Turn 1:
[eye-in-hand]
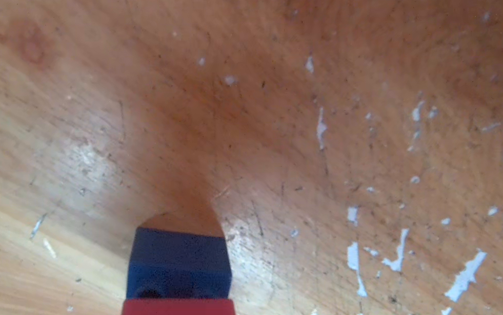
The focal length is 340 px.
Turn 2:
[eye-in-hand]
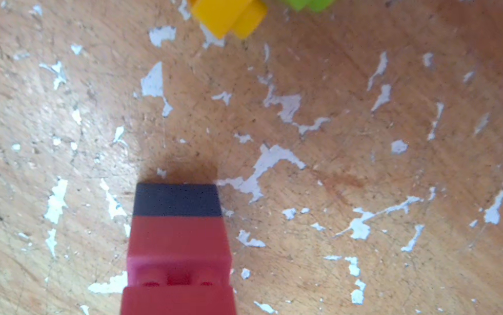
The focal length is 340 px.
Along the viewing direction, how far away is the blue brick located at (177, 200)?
~12.1 centimeters

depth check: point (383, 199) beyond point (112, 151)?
yes

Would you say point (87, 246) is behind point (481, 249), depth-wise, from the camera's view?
no

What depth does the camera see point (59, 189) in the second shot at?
~12.1 centimeters

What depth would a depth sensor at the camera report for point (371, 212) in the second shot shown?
~15.7 centimeters

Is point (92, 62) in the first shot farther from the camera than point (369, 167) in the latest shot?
no

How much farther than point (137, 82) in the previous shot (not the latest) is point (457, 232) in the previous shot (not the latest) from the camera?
~3.7 centimeters

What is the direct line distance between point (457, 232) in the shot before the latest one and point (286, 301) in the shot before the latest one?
~6.2 centimeters

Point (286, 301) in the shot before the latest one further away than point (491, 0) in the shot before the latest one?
yes

